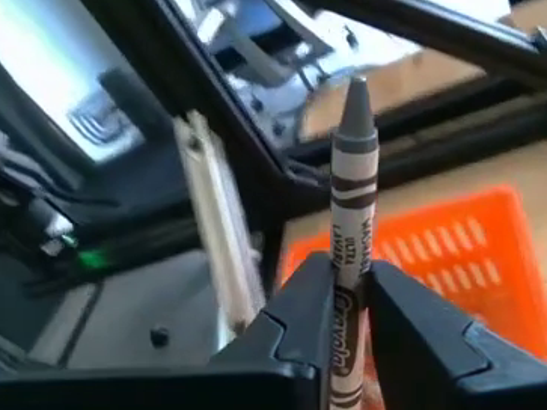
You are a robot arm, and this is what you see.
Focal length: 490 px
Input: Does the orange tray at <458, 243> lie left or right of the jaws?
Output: The orange tray at <458, 243>? right.
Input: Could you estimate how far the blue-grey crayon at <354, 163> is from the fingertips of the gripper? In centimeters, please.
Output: The gap is 3 cm.
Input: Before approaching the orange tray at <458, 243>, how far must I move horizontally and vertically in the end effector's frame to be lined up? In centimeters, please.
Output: It's 6 cm to the right and 5 cm down.
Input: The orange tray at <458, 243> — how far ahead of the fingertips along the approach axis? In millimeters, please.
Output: Still 108 mm.
